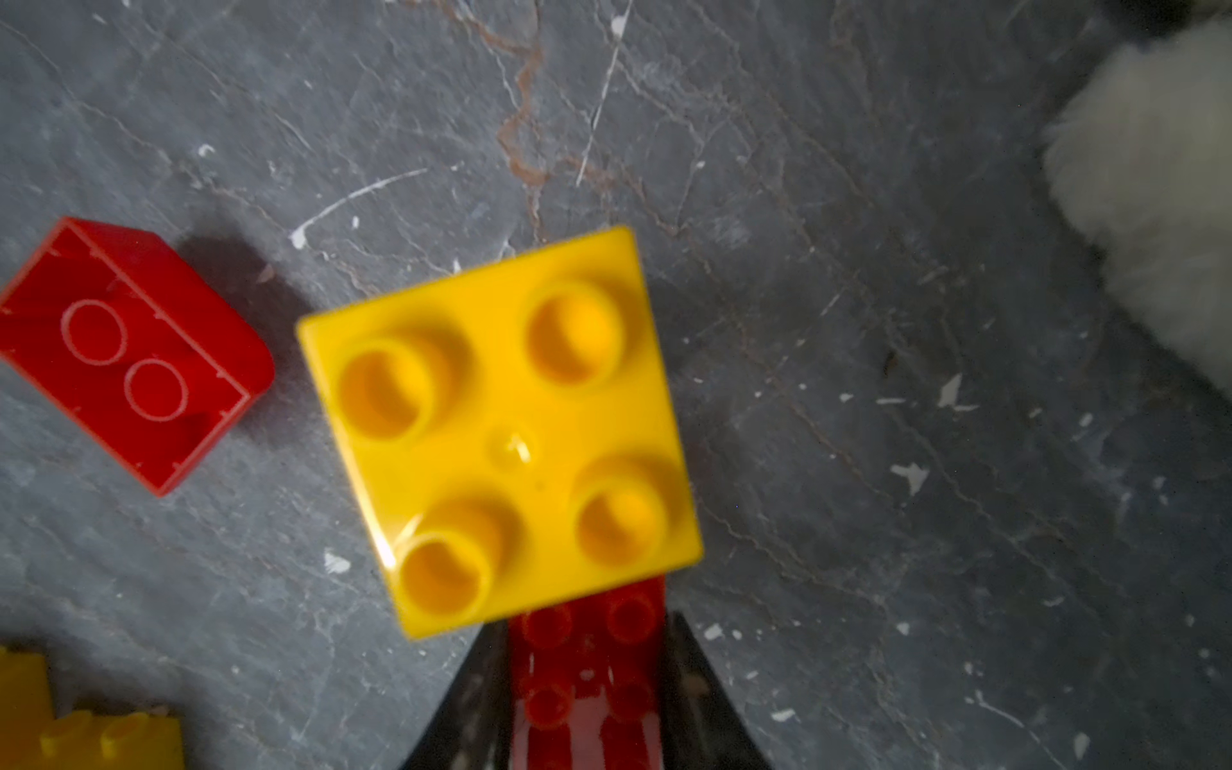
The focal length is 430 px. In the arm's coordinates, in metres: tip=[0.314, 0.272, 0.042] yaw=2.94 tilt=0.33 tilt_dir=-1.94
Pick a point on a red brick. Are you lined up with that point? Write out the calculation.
Red brick: at (587, 667)
Going straight down, the gripper lands at: (596, 631)
Error right in the image ~ -0.003 m
Error up in the image ~ 0.003 m
Image right, in the arm's axes = (cos(yaw), sin(yaw)) = (cos(2.94), sin(2.94)) = (-0.980, 0.200)
Image up, in the arm's axes = (-sin(yaw), cos(yaw)) = (-0.200, -0.980)
Move = error right * image right + error up * image up = -0.003 * (-0.980, 0.200) + 0.003 * (-0.200, -0.980) = (0.002, -0.004) m
New position = tip + move = (0.314, 0.272) + (0.002, -0.004) = (0.316, 0.268) m
Length of the move = sqrt(0.002**2 + (-0.004)**2) = 0.004 m
Lined up (within 0.02 m)? 0.004 < 0.02, so yes
